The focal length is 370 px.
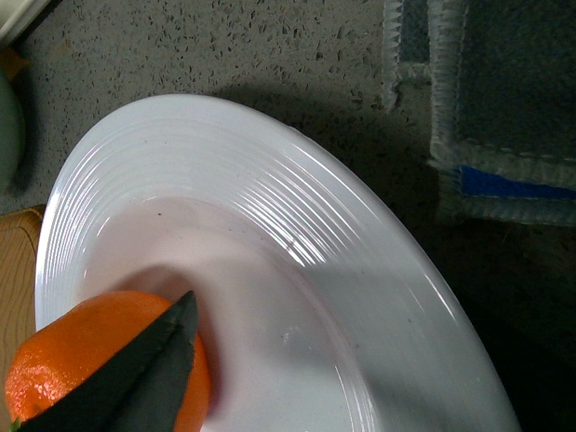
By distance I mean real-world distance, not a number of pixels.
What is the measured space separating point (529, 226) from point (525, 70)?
0.037 meters

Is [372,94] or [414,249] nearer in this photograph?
[414,249]

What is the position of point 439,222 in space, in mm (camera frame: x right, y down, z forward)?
(41, 2, 101)

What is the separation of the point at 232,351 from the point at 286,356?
27 millimetres

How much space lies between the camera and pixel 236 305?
0.142 metres

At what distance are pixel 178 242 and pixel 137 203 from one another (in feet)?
0.075

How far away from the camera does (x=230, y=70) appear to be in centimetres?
14.1

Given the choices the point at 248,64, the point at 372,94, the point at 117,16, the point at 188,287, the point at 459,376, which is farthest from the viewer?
the point at 117,16

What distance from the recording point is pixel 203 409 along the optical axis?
0.142 m

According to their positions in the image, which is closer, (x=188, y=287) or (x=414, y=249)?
(x=414, y=249)

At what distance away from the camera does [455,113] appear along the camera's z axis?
81 mm

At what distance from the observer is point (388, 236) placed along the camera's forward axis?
0.073 m

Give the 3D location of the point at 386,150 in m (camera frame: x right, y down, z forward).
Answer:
(0.029, -0.019, 0.109)

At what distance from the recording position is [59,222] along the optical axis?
0.164 meters

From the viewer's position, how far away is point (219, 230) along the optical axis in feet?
0.437

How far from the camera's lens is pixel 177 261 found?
0.517 feet

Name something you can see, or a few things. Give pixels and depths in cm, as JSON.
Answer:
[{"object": "orange", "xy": [63, 369], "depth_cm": 12.0}, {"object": "plate", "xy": [268, 206], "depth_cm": 9.6}, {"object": "blue-grey cloth", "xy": [500, 103], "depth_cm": 7.8}]

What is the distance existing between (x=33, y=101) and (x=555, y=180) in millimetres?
297
